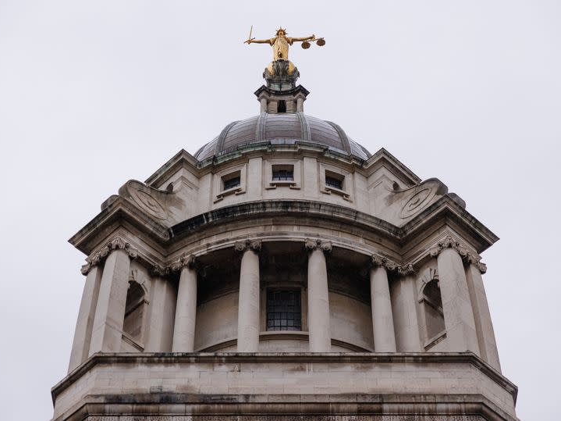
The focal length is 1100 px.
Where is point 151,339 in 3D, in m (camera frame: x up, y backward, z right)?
(-4.83, -41.24, -4.83)

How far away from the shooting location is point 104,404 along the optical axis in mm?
28480

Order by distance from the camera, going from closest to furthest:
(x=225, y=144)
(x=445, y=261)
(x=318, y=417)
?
(x=318, y=417) → (x=445, y=261) → (x=225, y=144)

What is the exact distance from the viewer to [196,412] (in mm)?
27748

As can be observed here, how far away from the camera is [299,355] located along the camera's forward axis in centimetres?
2928

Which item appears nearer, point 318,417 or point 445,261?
point 318,417

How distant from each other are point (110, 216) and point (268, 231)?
20.5ft

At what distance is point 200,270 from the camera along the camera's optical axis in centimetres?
4418

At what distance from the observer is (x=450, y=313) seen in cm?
3898

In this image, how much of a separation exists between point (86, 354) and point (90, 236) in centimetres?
630

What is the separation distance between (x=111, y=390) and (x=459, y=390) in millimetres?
9271

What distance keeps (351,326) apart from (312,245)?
360cm

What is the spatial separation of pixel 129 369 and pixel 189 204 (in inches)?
722

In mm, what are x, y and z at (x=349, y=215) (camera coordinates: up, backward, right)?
(-219, -44034, 2749)

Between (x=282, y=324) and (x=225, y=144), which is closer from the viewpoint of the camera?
(x=282, y=324)

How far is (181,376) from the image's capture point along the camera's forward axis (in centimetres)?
2903

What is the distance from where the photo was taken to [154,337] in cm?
4140

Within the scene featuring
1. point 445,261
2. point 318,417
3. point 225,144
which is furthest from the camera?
point 225,144

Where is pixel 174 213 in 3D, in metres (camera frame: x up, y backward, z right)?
(-0.13, -46.46, -4.48)

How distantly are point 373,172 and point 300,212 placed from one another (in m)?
6.44

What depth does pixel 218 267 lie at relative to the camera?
44.5 m

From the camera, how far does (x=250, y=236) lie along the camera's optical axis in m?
43.6

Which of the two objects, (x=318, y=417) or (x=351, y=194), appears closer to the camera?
(x=318, y=417)
